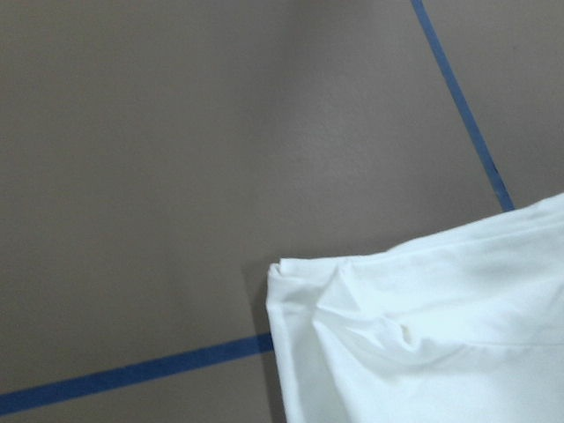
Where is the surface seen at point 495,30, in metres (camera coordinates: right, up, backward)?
(0.171, 0.148, -0.328)

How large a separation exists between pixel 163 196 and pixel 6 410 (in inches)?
5.03

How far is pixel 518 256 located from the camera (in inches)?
9.68

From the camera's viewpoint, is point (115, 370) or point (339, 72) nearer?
point (115, 370)

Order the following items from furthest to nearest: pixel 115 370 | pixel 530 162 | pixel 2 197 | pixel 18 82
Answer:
pixel 530 162 > pixel 18 82 > pixel 2 197 > pixel 115 370

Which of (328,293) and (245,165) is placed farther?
(245,165)

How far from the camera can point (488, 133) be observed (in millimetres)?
290

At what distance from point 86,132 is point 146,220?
0.067 meters

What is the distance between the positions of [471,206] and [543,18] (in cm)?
20.1

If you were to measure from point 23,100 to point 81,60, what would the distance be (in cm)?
4.4

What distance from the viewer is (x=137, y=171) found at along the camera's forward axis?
241mm

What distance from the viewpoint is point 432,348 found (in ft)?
0.715

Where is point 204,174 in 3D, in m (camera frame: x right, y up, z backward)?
(-0.047, 0.024, -0.247)

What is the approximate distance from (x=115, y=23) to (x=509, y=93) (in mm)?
287

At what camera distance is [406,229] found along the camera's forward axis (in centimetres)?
25.3

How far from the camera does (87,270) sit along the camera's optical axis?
8.60 inches

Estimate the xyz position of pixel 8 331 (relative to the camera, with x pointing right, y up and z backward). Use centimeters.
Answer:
(-13.6, -5.9, -20.3)

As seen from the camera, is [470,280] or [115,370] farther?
[470,280]

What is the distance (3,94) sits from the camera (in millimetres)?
245

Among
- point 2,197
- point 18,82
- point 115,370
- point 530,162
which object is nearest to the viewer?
point 115,370

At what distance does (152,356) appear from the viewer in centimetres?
20.8

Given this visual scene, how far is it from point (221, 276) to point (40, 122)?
142 millimetres

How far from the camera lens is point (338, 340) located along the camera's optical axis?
21.4 centimetres
